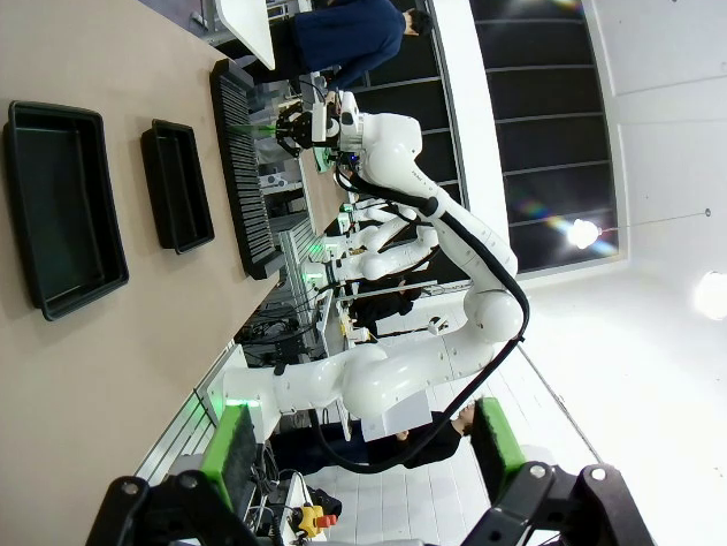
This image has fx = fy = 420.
<question>At what distance from the camera does the spot at pixel (289, 266) appear?</question>
<answer>1.9 meters</answer>
<question>Compared with the spot at pixel (132, 240), is the spot at pixel (704, 275) closer to the camera? (Y/N)</question>
<answer>N</answer>
<question>What's nearer the camera in this picture, the spot at pixel (517, 98) or the spot at pixel (102, 110)?</question>
<answer>the spot at pixel (102, 110)</answer>
<question>How far into the scene is the spot at pixel (467, 162), counting from the camera?</question>
<answer>5.2 meters</answer>
